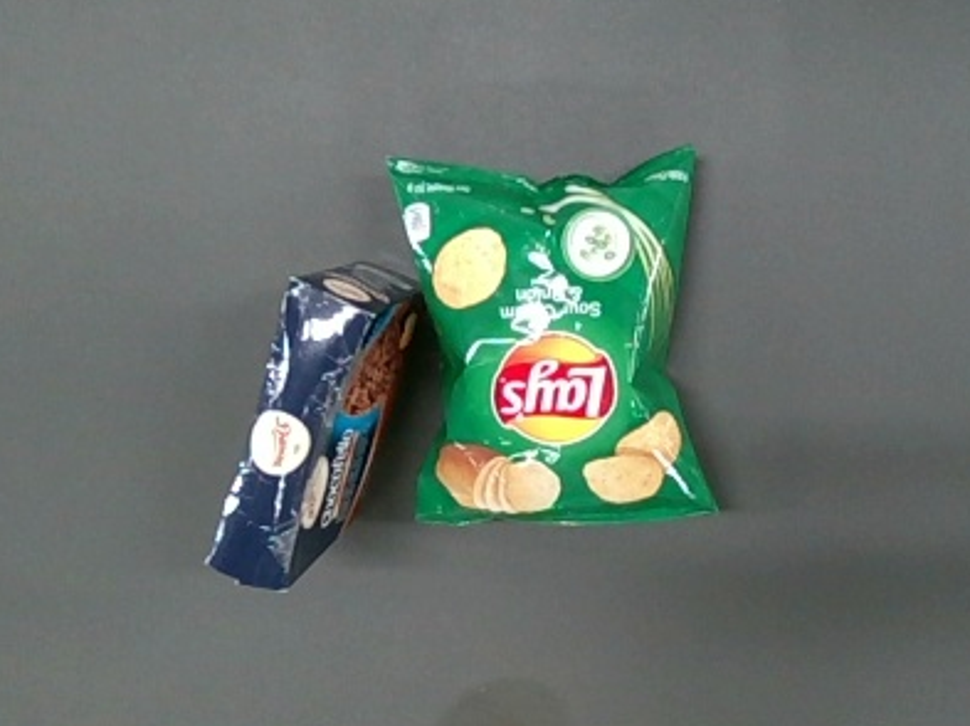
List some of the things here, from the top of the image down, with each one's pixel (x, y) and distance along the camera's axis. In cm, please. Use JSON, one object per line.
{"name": "green chip bag", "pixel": [551, 304], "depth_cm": 48.4}
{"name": "dark blue snack box", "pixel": [331, 371], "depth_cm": 43.9}

